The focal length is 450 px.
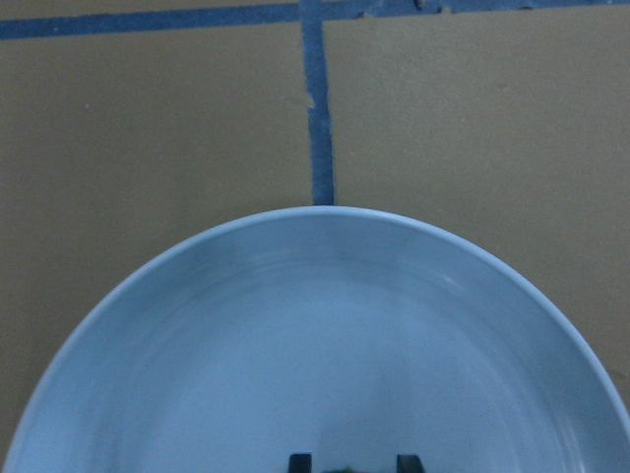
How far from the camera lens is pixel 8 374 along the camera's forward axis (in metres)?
0.171

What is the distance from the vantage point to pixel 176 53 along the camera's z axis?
0.653ft

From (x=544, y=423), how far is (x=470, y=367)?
0.031m

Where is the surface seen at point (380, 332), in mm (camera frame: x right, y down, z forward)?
(24, 37, 172)

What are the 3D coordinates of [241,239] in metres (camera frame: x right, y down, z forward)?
(-0.026, 0.002, 0.161)

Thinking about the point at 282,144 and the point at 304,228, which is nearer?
the point at 304,228

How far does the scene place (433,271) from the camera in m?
0.169

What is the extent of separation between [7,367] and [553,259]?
21.6cm

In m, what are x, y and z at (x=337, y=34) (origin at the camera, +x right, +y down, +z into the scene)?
(0.009, -0.089, 0.202)

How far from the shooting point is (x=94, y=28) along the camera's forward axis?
0.662ft

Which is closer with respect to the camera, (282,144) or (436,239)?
(436,239)

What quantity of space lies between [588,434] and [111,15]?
252 mm

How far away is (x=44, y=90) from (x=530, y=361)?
223 millimetres

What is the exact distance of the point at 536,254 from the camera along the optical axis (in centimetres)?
18.2

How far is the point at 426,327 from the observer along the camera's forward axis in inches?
6.77

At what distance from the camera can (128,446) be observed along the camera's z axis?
161mm

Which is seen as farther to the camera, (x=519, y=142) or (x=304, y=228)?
(x=519, y=142)

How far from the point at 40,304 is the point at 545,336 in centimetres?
18.8

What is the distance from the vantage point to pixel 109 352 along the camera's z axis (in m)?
0.156

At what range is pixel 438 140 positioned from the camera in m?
0.192

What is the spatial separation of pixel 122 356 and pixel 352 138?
122 millimetres
